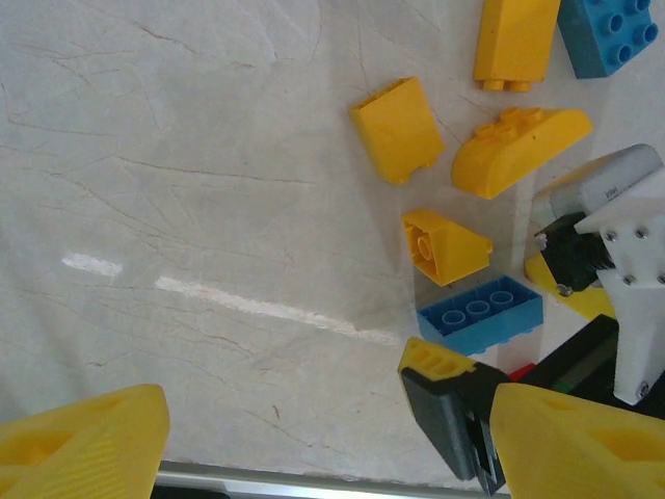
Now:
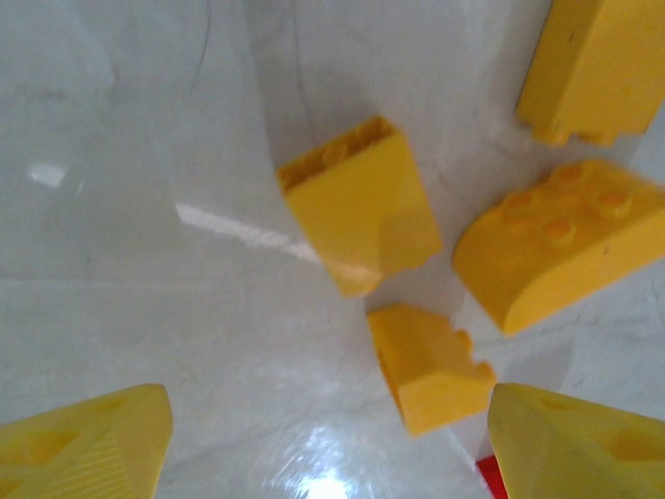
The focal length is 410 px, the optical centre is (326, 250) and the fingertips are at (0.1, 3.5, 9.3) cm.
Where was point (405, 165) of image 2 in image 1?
[418, 95]
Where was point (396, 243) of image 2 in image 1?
[417, 145]
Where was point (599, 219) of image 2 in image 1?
[527, 124]
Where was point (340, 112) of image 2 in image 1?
[381, 78]
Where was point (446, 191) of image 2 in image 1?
[442, 128]
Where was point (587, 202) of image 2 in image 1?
[520, 117]
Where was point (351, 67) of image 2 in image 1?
[386, 53]
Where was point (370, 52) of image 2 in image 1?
[394, 46]
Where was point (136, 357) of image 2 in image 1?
[260, 241]
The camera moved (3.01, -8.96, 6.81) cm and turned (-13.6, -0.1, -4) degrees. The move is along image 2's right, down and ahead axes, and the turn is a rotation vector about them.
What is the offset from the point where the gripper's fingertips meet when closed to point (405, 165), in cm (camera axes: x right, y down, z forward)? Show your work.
In image 1: (418, 95)
Lens distortion: small
With the camera's turn undone = (418, 95) rotated by (13.6, 0.1, 4) degrees = (446, -22)
Disparity in y = -22 − 165 = -187 px
Pixels from centre = -22 − 250 = -272 px
Depth = (focal length × move down − pixels from centre × move ahead) ÷ disparity = (410 × (-8.96) − (-272) × 6.81) ÷ (-187) = (-3673.6 − (-1852.32)) ÷ (-187) = -1821.28 ÷ (-187) = 9.7 cm
Right of the camera = (x − centre x) × depth ÷ focal length = (405 − 326) × 9.7 ÷ 410 = 1.9 cm
Down from the camera = (y − centre y) × depth ÷ focal length = (165 − 250) × 9.7 ÷ 410 = -2.0 cm
Offset = (right, down, depth) − fingertips = (1.9, -2.0, 9.7) − (0.1, 3.5, 9.3) = (1.8, -5.5, 0.4) cm
Is that point where the fingertips would close? no
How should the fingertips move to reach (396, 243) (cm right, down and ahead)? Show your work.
In image 1: (417, 145)
Lens distortion: small
With the camera's turn undone = (417, 145) rotated by (13.6, 0.1, 4) degrees = (438, 40)
Disparity in y = 40 − 243 = -203 px
Pixels from centre = 40 − 250 = -210 px
Depth = (focal length × move down − pixels from centre × move ahead) ÷ disparity = (410 × (-8.96) − (-210) × 6.81) ÷ (-203) = (-3673.6 − (-1430.1)) ÷ (-203) = -2243.5 ÷ (-203) = 11.1 cm
Right of the camera = (x − centre x) × depth ÷ focal length = (396 − 326) × 11.1 ÷ 410 = 1.9 cm
Down from the camera = (y − centre y) × depth ÷ focal length = (243 − 250) × 11.1 ÷ 410 = -0.2 cm
Offset = (right, down, depth) − fingertips = (1.9, -0.2, 11.1) − (0.1, 3.5, 9.3) = (1.8, -3.7, 1.8) cm
Is that point where the fingertips would close? no
